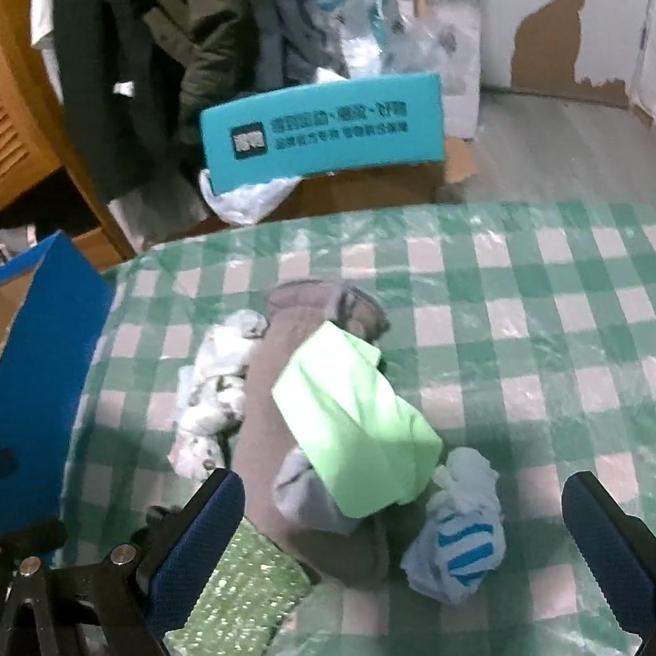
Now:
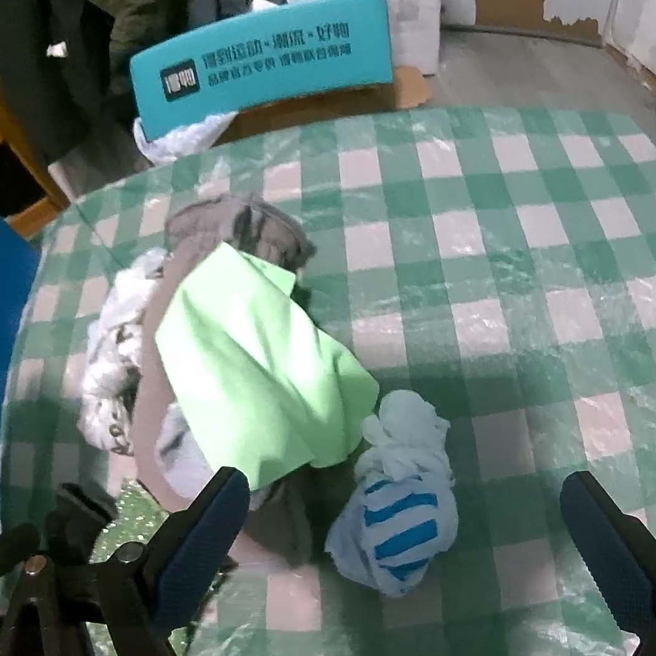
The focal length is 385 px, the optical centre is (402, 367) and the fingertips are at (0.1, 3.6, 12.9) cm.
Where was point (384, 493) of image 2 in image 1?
[455, 522]
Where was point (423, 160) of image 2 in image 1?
[479, 251]
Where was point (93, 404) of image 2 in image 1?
[189, 440]
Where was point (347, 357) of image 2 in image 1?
[420, 419]
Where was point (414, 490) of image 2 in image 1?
[477, 521]
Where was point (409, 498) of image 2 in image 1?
[473, 526]
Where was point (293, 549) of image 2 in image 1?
[372, 568]
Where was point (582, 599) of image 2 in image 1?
[596, 613]
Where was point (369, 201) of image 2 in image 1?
[434, 286]
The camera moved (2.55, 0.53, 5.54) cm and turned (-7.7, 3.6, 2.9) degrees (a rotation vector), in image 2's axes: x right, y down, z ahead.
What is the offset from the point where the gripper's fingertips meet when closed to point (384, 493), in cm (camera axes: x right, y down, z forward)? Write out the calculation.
In image 1: (455, 522)
Lens distortion: too large to triangulate
Depth by eye ≈ 14.4 cm
Right of the camera ≈ -0.7 cm
Down from the camera ≈ 4.9 cm
Offset = (right, down, depth) − fingertips = (-0.7, 4.9, 14.4) − (0.1, 3.6, 12.9) = (-0.8, 1.3, 1.5) cm
Between the fingers? maybe
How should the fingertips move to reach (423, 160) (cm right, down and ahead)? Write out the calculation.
In image 1: (479, 251)
Lens distortion: too large to triangulate
Depth by eye ≈ 25.6 cm
Right of the camera ≈ 1.6 cm
Down from the camera ≈ -15.3 cm
Offset = (right, down, depth) − fingertips = (1.6, -15.3, 25.6) − (0.1, 3.6, 12.9) = (1.5, -18.9, 12.7) cm
Between the fingers? no
